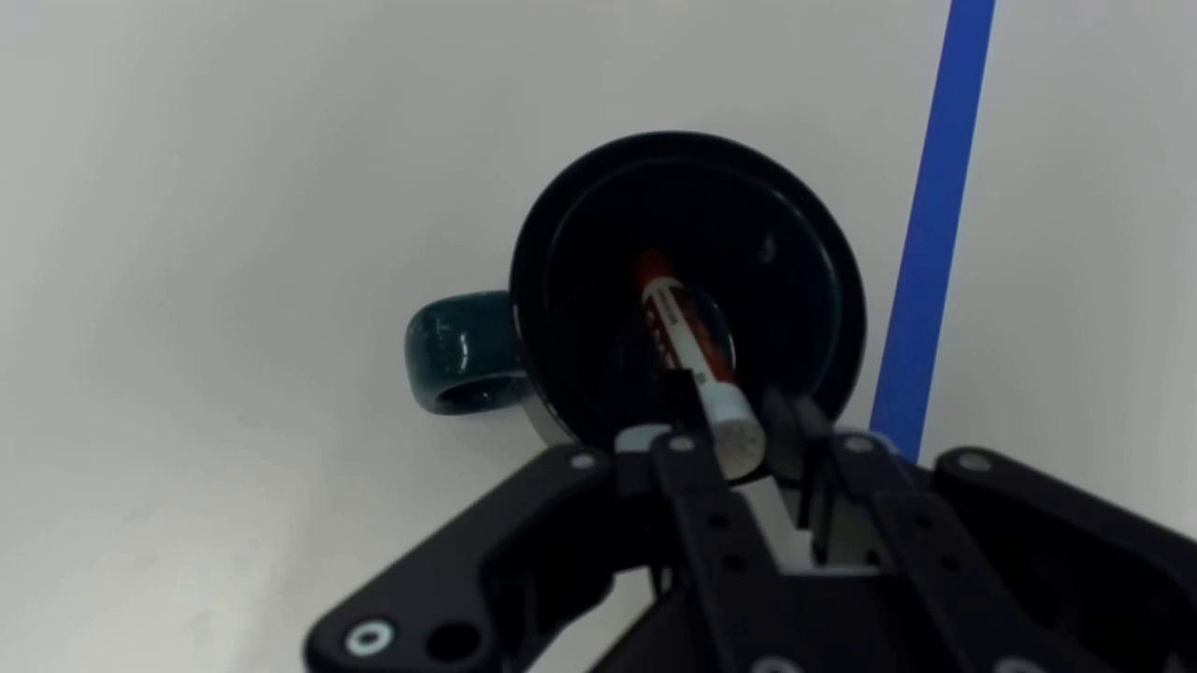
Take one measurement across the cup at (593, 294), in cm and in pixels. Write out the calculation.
Physical size ≈ 13.0 cm
Edges: (412, 319), (854, 260)
Size in pixels = sqrt((854 - 412)^2 + (319 - 260)^2) = 446 px
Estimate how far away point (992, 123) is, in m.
0.338
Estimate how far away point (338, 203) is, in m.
0.275
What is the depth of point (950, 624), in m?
0.076
